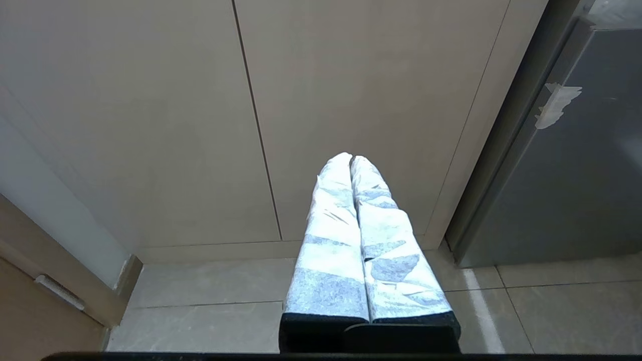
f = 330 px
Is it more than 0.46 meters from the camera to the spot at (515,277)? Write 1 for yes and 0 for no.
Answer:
1
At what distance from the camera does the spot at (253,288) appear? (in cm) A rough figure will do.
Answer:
111 centimeters
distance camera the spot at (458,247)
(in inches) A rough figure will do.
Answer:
43 inches
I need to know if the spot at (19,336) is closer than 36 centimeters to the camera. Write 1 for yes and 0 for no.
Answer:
0
